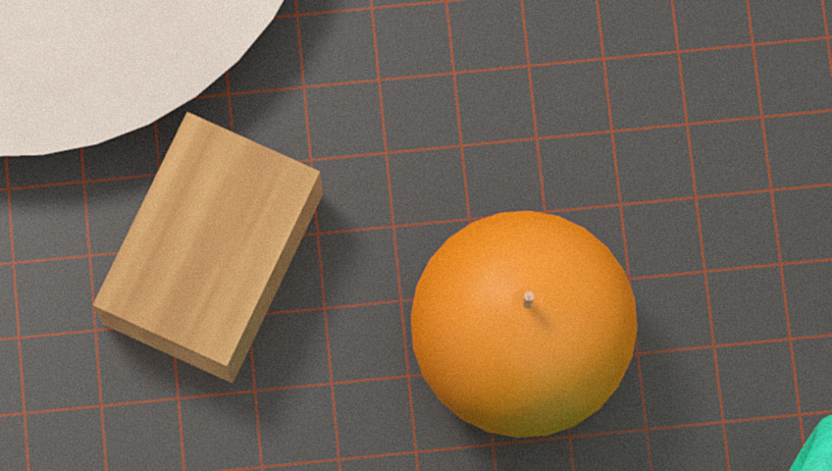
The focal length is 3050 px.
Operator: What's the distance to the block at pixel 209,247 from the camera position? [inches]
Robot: 32.1 inches
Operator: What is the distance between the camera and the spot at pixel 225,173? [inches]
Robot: 32.3 inches
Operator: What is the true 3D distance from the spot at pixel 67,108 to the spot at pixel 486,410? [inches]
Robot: 5.7 inches
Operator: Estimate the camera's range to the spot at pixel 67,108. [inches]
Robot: 32.9 inches
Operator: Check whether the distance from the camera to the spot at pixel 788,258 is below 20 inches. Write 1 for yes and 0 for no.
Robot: 0
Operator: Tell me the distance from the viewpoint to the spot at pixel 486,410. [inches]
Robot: 31.3 inches
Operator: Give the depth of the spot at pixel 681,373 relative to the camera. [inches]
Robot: 32.9 inches
